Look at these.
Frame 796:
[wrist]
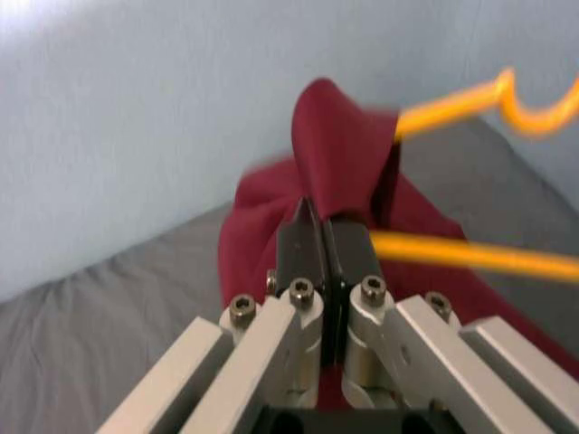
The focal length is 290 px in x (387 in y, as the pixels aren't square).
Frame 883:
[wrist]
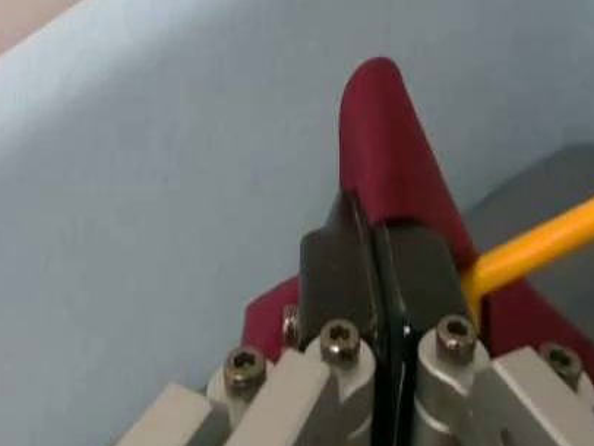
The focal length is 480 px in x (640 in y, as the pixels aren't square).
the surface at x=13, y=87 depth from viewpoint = 43.5 centimetres.
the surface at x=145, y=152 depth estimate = 48.2 centimetres.
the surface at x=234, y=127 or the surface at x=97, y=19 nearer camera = The surface at x=97, y=19.
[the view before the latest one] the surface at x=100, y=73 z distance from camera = 45.0 centimetres.
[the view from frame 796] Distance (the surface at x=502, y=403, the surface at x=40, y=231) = 72.8 centimetres.
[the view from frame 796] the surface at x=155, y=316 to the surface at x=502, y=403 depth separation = 43.7 centimetres.
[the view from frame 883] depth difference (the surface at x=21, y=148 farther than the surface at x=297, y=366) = 36.8 centimetres.
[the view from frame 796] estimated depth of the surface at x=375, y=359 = 9.4 centimetres.
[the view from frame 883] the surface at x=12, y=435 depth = 61.8 centimetres.
